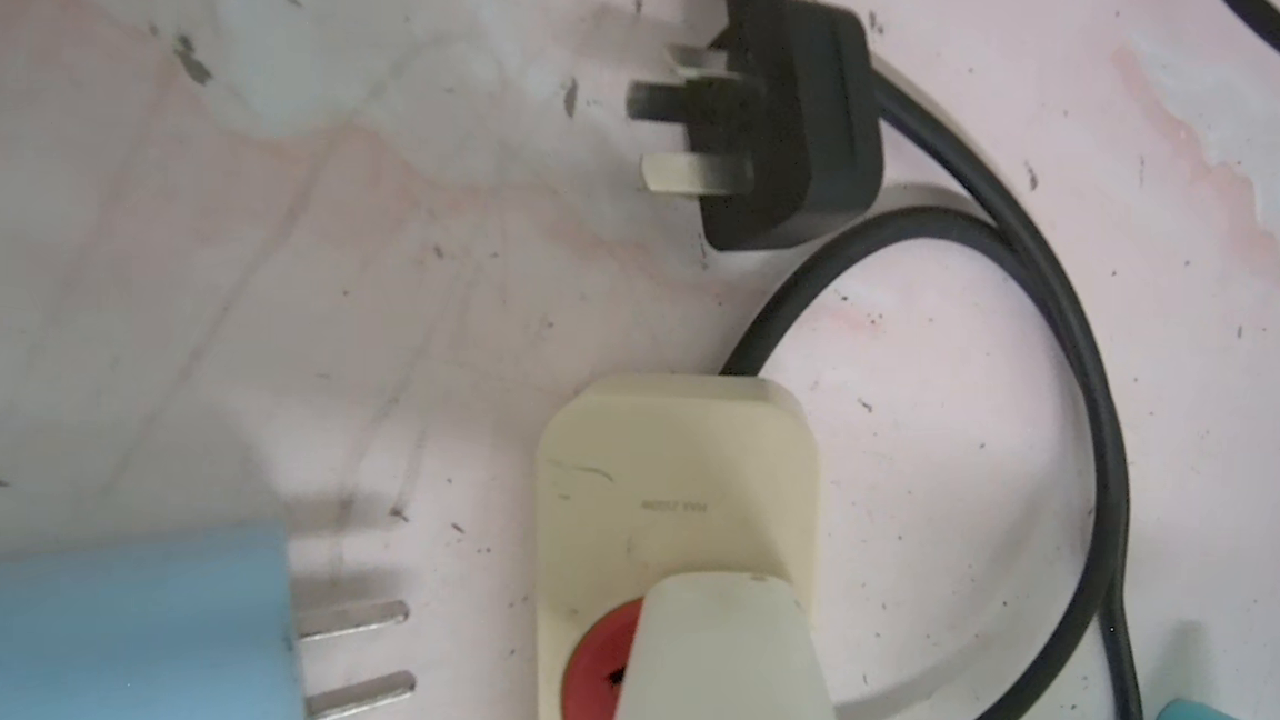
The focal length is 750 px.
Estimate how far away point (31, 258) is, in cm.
10.1
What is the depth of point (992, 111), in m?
0.18
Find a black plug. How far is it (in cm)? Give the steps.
Pixel: (777, 97)
Opposite edges: (628, 109), (869, 62)
Apparent size = √((869 − 628)² + (109 − 62)²) = 246 px
Actual size ≈ 4.1 cm
Depth = focal length × actual size ÷ apparent size = 750 × 4.1 ÷ 246 = 12.5 cm
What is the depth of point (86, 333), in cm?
10.5
